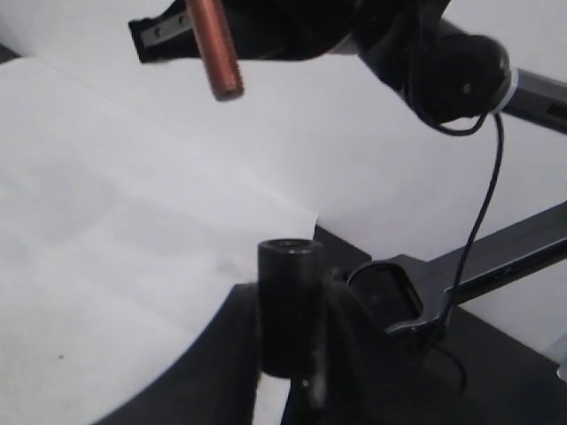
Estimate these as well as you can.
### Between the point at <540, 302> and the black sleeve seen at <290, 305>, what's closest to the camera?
black sleeve seen at <290, 305>

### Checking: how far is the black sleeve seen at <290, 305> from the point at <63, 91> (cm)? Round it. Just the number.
73

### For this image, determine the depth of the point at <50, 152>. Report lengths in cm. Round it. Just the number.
59

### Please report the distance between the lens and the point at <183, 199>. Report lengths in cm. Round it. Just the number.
65

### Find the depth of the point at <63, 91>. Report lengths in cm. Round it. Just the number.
71

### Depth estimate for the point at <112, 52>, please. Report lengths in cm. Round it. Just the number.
71

